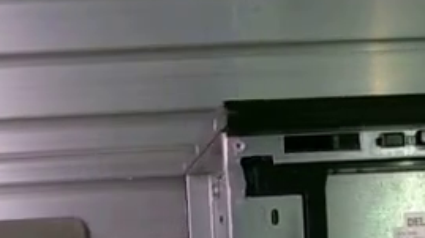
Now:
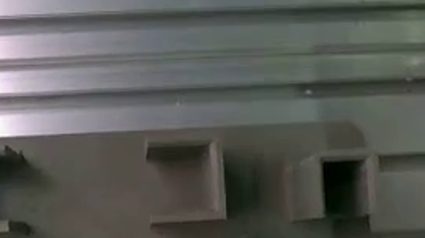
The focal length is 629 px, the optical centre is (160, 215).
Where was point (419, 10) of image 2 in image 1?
[141, 118]
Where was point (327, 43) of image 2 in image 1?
[59, 148]
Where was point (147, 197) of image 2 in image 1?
out of view
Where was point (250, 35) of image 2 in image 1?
out of view
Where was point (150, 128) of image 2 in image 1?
out of view
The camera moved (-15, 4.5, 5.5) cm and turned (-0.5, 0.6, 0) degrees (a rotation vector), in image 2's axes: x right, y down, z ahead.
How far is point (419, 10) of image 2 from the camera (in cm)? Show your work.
Match in image 1: (141, 118)
Lens distortion: small
Corrected for the turn = (141, 118) rotated by (0.5, -0.6, 0) degrees = (134, 112)
Parallax in x = 134 - 419 = -285 px
Pixels from centre = 134 - 160 = -26 px
Depth = (focal length * move right - pixels from centre * move ahead) / parallax = (629 * (-15) - (-26) * 5.5) / (-285) = (-9435 - (-143)) / (-285) = -9292 / (-285) = 32.6 cm
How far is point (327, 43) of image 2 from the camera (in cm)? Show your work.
Match in image 1: (59, 148)
Lens distortion: small
Corrected for the turn = (59, 148) rotated by (0.5, -0.6, 0) degrees = (52, 142)
Parallax in x = 52 - 327 = -275 px
Pixels from centre = 52 - 160 = -108 px
Depth = (focal length * move right - pixels from centre * move ahead) / parallax = (629 * (-15) - (-108) * 5.5) / (-275) = (-9435 - (-594)) / (-275) = -8841 / (-275) = 32.1 cm
